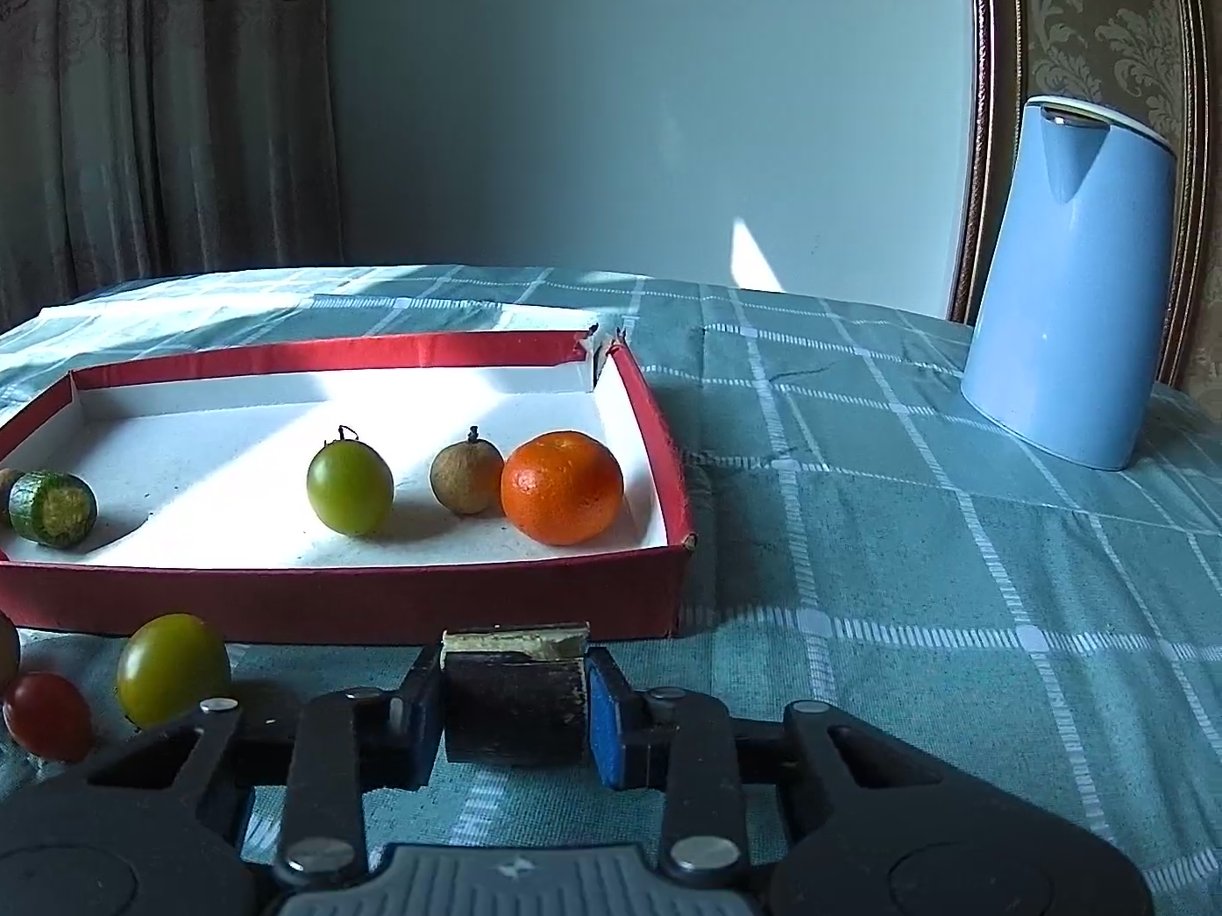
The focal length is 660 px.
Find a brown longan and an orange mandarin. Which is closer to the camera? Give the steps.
Brown longan: at (466, 476), depth ≈ 24.5 cm
Orange mandarin: at (563, 487), depth ≈ 22.1 cm
Comparison: 22.1 < 24.5
Closer to the camera: orange mandarin
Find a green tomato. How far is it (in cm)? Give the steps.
Position in the image: (351, 487)
Opposite edges: (314, 456), (388, 520)
Size in the image = sqrt((388 - 314)^2 + (520 - 456)^2) = 98 px
Actual size ≈ 3.7 cm
Depth = focal length * actual size / size in the image = 660 * 3.7 / 98 = 24.9 cm
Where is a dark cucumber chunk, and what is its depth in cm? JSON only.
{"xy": [513, 693], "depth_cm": 12.9}
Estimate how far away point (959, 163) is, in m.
0.72
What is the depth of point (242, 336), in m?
0.47
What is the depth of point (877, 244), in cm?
86.1
